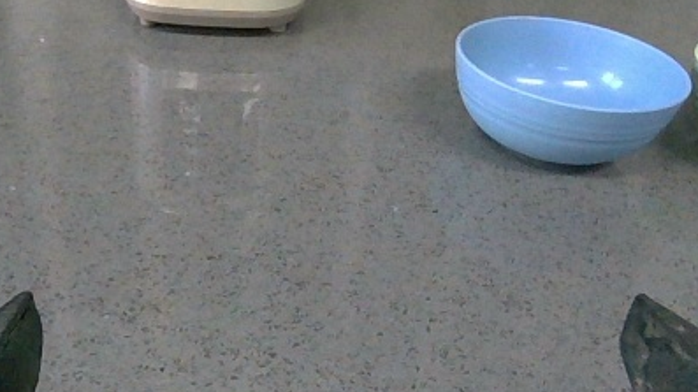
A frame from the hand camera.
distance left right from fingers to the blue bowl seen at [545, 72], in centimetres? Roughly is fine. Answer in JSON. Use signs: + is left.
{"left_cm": -19}
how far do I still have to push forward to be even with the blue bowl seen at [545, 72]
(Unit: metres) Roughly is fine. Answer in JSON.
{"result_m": 0.37}
